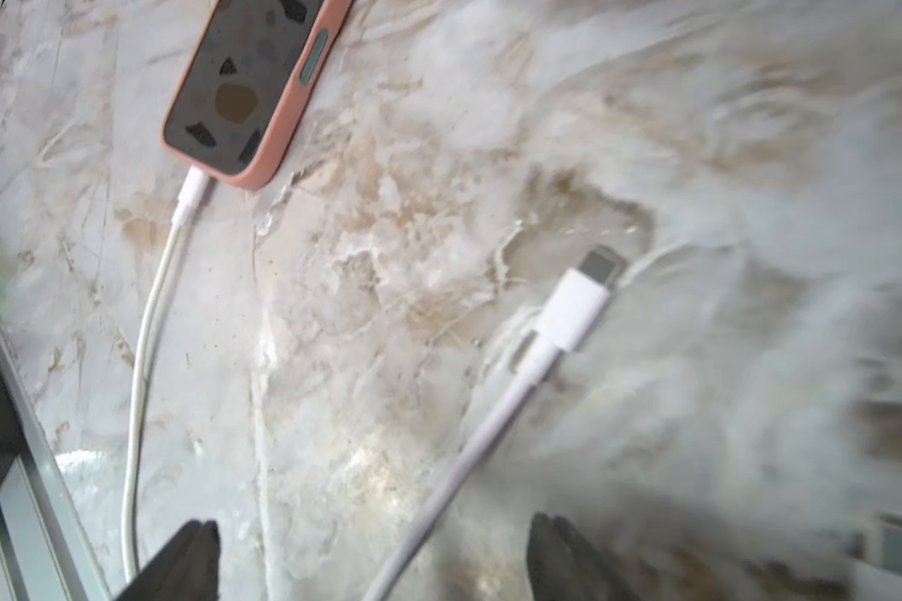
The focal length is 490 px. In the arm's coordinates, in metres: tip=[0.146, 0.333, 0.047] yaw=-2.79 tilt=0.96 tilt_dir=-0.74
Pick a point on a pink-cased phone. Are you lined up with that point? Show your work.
Pink-cased phone: pixel (273, 33)
Where the gripper would land if lowered straight down: (452, 526)
Offset right in the picture ~ -0.060 m
Offset up in the picture ~ 0.157 m
Picture right, in the arm's axes = (cos(yaw), sin(yaw)) = (cos(-2.79), sin(-2.79)) = (-0.939, -0.344)
Picture up, in the arm's axes = (-sin(yaw), cos(yaw)) = (0.344, -0.939)
Move = offset right * picture right + offset up * picture up = -0.060 * (-0.939, -0.344) + 0.157 * (0.344, -0.939) = (0.110, -0.127) m
Target = tip + move = (0.146, 0.333) + (0.110, -0.127) = (0.256, 0.206) m
Length of the move = sqrt(0.110**2 + (-0.127)**2) = 0.168 m
Lined up (within 0.02 m)? 0.168 >= 0.02, so no
